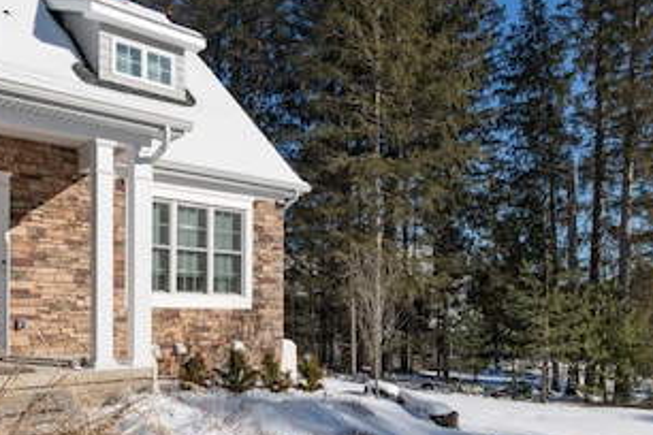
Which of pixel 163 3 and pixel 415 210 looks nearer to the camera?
pixel 415 210

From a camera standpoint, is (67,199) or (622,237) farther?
(622,237)

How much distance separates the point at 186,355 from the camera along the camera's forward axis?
26.3 feet

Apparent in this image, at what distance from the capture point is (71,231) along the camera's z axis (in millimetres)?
7252

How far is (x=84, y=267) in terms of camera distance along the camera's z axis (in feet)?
24.1

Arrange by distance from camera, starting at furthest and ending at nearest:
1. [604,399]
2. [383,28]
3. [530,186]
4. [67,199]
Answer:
[530,186] > [383,28] > [604,399] > [67,199]

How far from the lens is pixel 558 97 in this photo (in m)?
17.6

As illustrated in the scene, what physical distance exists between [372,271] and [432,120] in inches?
237

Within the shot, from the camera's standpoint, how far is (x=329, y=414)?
6340mm

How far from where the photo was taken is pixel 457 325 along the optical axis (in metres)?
16.1

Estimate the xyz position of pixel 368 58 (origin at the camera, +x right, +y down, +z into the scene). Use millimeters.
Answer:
(857, -3639, 15014)

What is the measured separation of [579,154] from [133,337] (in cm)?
1424

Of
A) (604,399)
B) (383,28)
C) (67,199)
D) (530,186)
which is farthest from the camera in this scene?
(530,186)

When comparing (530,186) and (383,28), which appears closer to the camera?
(383,28)

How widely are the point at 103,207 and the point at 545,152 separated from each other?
14.6 metres

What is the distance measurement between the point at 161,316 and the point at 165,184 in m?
1.83

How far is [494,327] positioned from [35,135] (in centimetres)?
1273

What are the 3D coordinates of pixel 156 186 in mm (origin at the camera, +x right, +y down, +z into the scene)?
(-2344, -411, 8035)

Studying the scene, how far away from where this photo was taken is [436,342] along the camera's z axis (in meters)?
16.6

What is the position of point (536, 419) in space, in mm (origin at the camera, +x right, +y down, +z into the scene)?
(2807, 2768, 8241)

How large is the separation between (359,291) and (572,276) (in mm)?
5313

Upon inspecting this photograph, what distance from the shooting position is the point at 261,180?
9001mm

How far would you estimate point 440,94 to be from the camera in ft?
50.9
